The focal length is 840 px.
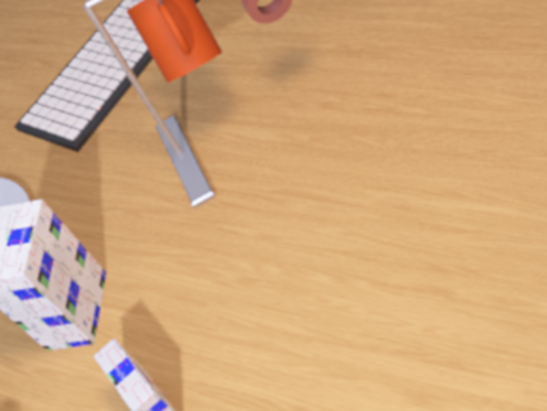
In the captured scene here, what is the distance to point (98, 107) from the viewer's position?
1.177 metres

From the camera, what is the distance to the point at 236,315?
0.933 meters

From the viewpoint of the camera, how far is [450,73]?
103.5 centimetres

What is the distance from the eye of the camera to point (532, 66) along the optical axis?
100.2 cm

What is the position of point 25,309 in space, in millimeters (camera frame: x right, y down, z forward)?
(-264, 110, 906)

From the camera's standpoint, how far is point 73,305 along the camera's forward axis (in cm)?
93.6

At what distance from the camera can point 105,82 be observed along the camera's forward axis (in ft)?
3.946

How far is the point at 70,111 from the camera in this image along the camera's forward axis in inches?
46.83

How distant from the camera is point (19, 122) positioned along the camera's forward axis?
1216 millimetres

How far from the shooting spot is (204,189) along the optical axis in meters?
1.035
